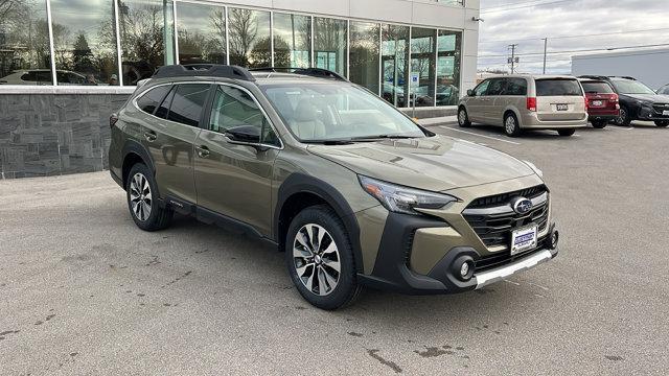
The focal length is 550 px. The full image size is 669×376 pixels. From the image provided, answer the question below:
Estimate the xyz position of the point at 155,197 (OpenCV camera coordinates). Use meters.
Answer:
(-1.87, 0.10, 5.71)

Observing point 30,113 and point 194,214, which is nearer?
point 194,214

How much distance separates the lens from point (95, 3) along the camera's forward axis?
12.7 metres

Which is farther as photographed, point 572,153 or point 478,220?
point 572,153

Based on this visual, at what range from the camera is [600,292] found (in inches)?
168

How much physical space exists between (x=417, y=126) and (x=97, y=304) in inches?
124

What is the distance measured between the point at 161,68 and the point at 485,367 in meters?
4.70

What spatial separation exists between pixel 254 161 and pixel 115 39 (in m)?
10.3

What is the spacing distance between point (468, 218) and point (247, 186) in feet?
6.14

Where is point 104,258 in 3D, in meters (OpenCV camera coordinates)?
(-2.15, 0.66, 5.11)

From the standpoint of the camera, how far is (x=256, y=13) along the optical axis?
15.9 meters

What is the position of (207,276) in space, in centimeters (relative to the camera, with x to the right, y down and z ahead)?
(-108, 75, 466)

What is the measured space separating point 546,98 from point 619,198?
7238 mm

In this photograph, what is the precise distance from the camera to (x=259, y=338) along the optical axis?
352cm

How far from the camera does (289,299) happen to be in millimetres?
4168

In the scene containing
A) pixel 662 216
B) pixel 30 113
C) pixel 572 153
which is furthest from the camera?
pixel 572 153

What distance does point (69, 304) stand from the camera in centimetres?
407

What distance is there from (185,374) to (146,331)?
2.17ft

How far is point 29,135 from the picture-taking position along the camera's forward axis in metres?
9.67

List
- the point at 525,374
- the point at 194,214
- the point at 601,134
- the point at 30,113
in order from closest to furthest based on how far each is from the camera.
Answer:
the point at 525,374 < the point at 194,214 < the point at 30,113 < the point at 601,134

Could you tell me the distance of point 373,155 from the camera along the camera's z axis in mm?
3924

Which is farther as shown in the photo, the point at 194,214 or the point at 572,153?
the point at 572,153

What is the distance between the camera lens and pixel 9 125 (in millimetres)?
9508
